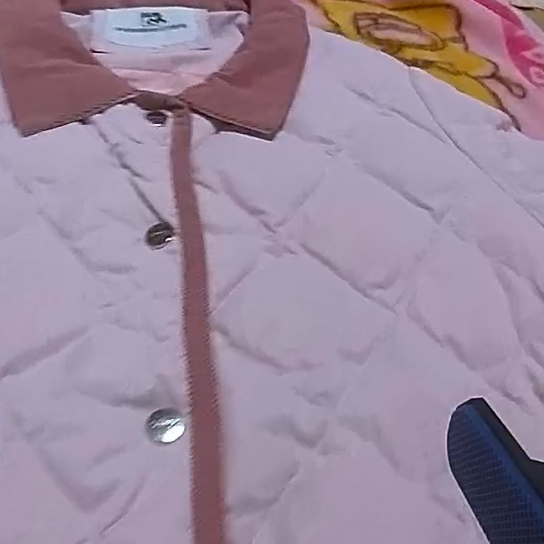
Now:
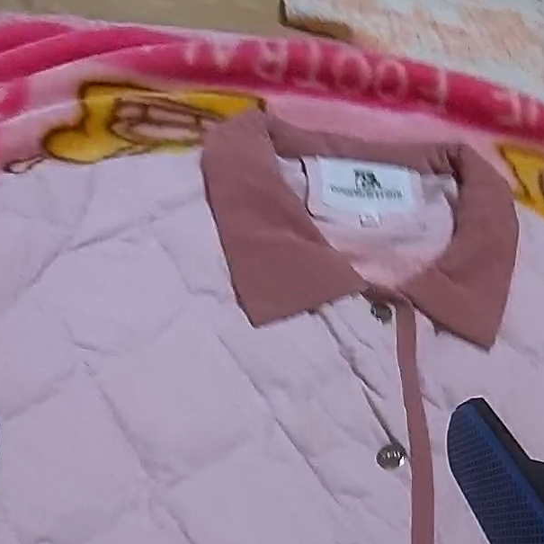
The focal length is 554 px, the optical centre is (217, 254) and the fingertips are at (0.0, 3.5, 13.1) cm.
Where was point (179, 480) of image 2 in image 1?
out of view
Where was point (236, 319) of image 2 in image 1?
[9, 135]
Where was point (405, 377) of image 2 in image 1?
[176, 165]
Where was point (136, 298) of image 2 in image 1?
out of view
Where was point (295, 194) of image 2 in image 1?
[77, 34]
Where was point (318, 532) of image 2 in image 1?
[78, 308]
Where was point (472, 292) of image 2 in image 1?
[254, 92]
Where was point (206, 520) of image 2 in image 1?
out of view
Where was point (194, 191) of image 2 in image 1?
out of view
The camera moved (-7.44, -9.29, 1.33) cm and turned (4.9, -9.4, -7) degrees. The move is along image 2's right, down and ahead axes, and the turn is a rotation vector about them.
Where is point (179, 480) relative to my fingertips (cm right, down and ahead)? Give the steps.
Same point in image 1: out of view, so can't triangulate
Depth by eye ~ 24.8 cm
Right of the camera ~ -1.8 cm
Down from the camera ~ 10.8 cm
Offset = (right, down, depth) - fingertips = (-1.8, 10.8, 24.8) - (0.0, 3.5, 13.1) = (-1.8, 7.3, 11.7) cm
Is that point where the fingertips would close? no
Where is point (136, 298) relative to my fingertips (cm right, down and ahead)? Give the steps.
Same point in image 1: out of view, so can't triangulate
Depth by eye ~ 31.4 cm
Right of the camera = (x - centre x) * depth / focal length = (136 - 217) * 31.4 / 554 = -4.6 cm
Down from the camera = (y - centre y) * depth / focal length = (298 - 254) * 31.4 / 554 = 2.5 cm
Offset = (right, down, depth) - fingertips = (-4.6, 2.5, 31.4) - (0.0, 3.5, 13.1) = (-4.6, -1.0, 18.3) cm
Is that point where the fingertips would close? no
